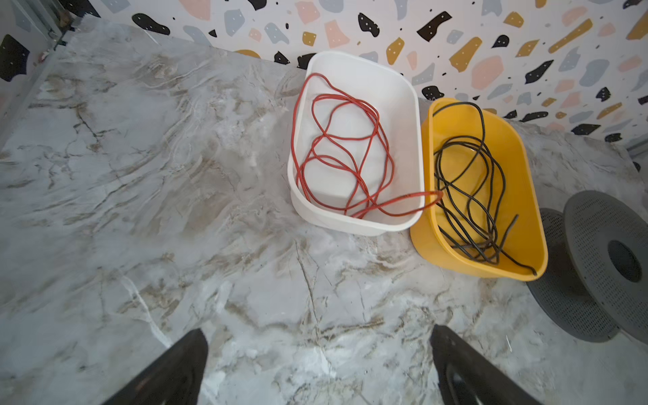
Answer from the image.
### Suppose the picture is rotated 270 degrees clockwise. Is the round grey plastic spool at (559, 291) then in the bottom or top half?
Top.

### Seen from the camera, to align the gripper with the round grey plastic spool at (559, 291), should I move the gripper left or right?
Right.

